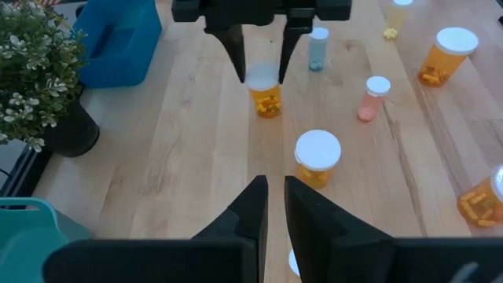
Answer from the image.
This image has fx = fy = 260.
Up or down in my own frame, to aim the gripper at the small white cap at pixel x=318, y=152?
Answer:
down
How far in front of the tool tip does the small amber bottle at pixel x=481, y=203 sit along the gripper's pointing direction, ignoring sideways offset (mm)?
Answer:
113 millimetres
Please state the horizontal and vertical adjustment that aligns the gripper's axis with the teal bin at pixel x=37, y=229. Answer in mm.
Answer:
left: 278 millimetres, down: 150 millimetres
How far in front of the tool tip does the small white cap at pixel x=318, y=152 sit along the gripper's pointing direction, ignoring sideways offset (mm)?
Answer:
140 millimetres
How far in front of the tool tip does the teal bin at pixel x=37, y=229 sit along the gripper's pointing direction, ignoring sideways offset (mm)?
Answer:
159 millimetres
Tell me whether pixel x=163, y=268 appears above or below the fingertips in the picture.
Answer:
below
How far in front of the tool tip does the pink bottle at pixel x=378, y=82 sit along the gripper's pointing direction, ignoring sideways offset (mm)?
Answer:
206 millimetres
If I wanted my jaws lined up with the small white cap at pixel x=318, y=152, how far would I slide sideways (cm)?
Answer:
right: 5.4 centimetres
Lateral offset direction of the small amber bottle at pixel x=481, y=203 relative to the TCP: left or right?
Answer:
right
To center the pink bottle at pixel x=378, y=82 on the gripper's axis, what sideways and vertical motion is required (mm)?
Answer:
right: 134 millimetres, up: 22 millimetres
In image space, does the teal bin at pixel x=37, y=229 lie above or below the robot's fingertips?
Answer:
below
